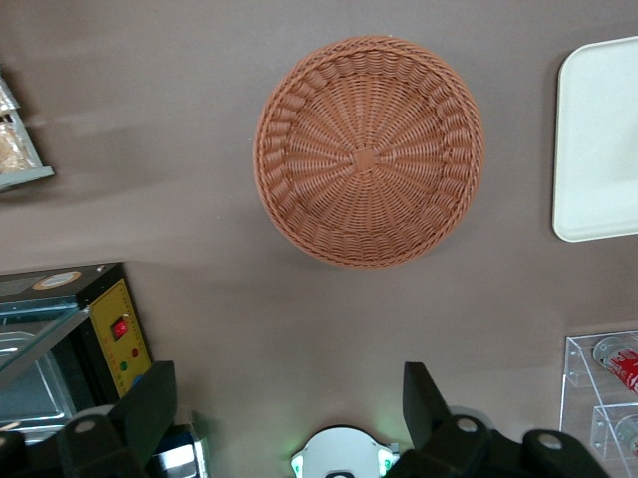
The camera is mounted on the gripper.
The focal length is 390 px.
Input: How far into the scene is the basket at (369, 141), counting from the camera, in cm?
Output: 52.9 centimetres
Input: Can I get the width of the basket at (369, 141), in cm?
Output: 28.7 centimetres
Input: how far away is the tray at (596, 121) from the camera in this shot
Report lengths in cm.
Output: 52.1 centimetres
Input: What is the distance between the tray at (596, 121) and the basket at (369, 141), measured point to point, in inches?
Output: 12.2 inches
